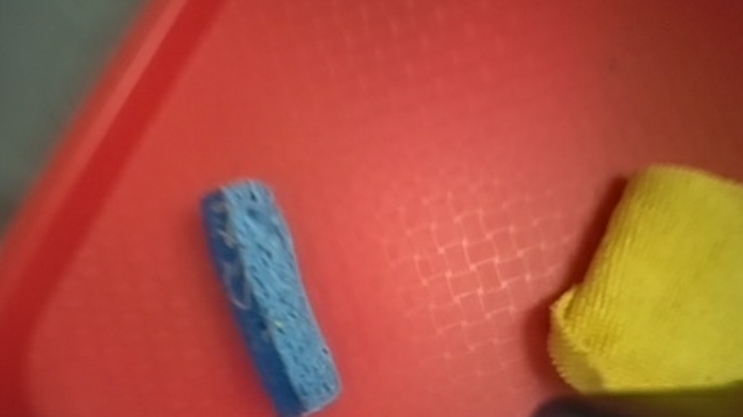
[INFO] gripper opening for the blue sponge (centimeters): 2.0
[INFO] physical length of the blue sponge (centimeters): 6.6
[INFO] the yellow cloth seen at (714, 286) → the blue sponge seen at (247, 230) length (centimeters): 14.2
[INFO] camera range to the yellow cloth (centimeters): 17.0
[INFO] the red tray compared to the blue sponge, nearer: blue sponge
